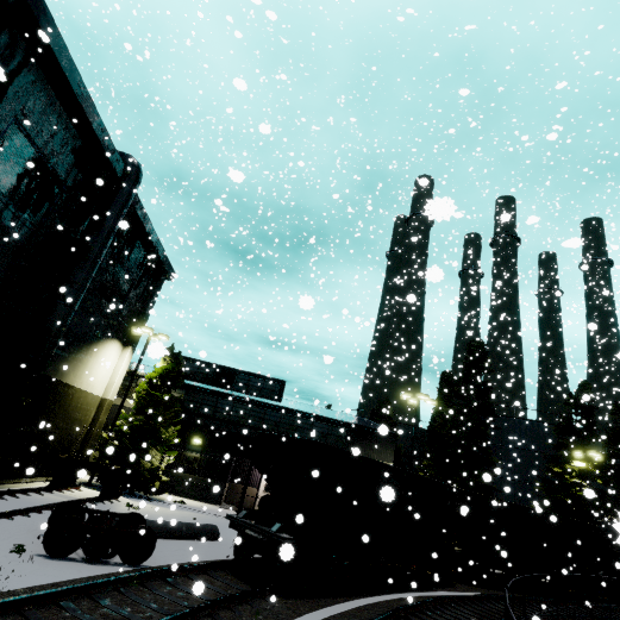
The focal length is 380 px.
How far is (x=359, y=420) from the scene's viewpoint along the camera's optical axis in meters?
35.8

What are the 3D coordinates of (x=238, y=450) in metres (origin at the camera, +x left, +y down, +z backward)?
(5.37, 10.61, -29.05)

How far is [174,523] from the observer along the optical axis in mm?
8527

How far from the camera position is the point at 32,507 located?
13.6 metres

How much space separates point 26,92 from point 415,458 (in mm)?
59052

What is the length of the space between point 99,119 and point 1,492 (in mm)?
15952

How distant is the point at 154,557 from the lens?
12422 millimetres

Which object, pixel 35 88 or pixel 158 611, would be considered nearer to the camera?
pixel 158 611

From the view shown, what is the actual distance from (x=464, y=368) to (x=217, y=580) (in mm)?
33207

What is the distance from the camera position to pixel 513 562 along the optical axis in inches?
854

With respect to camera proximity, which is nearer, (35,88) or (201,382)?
(35,88)

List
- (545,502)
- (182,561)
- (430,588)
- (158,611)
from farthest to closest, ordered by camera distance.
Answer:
(430,588), (182,561), (545,502), (158,611)

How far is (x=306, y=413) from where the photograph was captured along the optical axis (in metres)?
30.4

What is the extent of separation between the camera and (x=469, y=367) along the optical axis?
126ft

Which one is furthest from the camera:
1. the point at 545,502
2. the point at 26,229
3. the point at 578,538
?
the point at 578,538

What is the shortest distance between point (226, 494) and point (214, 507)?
313 centimetres

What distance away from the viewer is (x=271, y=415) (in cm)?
3035

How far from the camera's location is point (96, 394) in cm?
2541

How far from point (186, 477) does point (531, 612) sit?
71.3 ft

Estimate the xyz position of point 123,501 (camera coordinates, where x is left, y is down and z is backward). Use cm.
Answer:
(983, 1010, -2035)

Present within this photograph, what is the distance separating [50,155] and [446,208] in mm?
19359

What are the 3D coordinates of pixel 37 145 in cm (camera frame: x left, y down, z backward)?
(1097, -662, -1523)

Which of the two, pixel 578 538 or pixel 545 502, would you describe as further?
pixel 578 538
